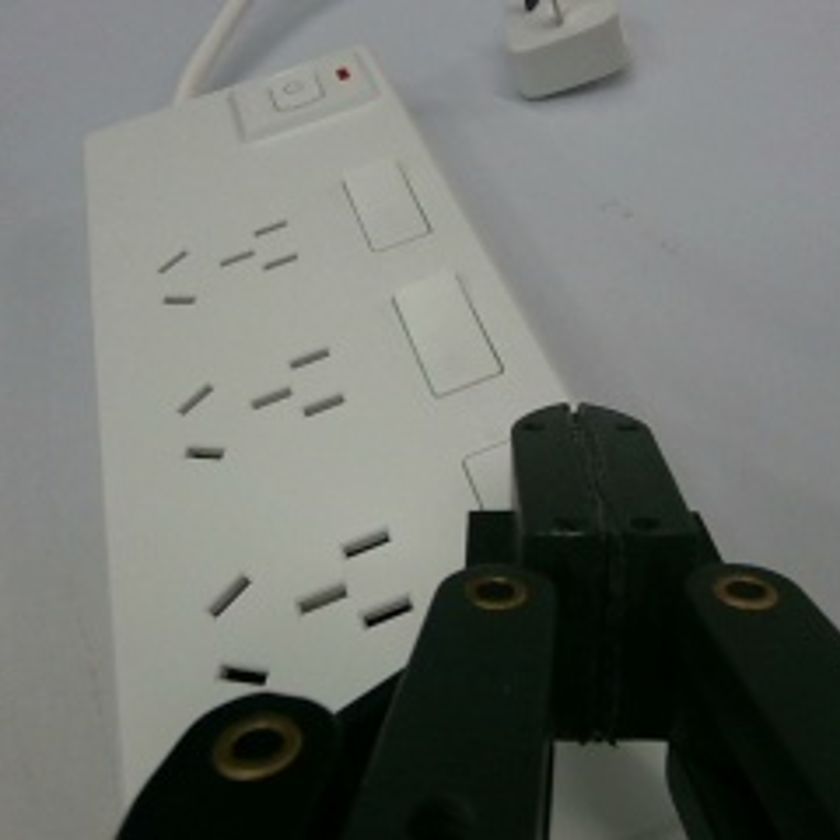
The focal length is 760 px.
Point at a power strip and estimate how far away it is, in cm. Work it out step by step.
Pixel: (323, 369)
Opposite edges: (103, 432), (561, 402)
Apparent size = √((561 - 103)² + (432 - 402)²) = 459 px
Physical size ≈ 8.7 cm
Depth = focal length · physical size / apparent size = 760 · 8.7 / 459 = 14.4 cm
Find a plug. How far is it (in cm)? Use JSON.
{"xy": [565, 40], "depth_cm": 21.7}
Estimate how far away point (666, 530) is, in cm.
7.6
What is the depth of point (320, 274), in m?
0.16
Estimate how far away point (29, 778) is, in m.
0.13
